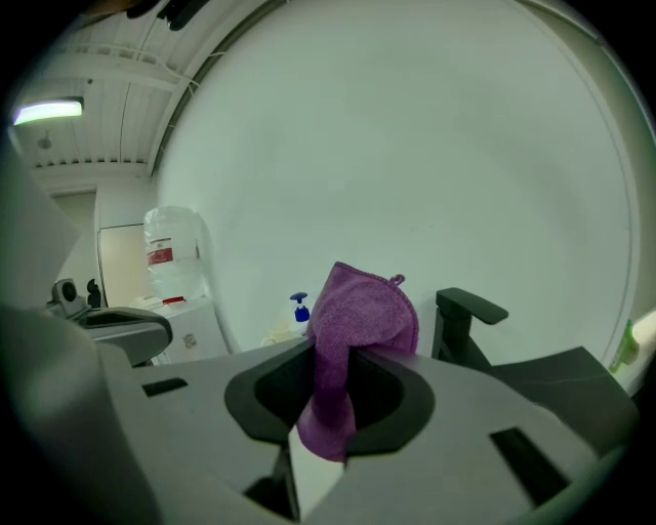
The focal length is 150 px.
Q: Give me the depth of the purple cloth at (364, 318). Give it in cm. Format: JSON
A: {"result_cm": 9.2}
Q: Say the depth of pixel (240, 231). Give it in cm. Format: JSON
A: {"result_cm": 44.4}
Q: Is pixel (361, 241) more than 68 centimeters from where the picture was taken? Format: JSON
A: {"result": false}
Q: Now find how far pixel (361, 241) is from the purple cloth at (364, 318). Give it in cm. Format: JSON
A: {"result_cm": 20.1}
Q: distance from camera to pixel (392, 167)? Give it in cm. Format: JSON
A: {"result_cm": 22.5}
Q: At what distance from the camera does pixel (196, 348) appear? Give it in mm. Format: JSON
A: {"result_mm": 513}
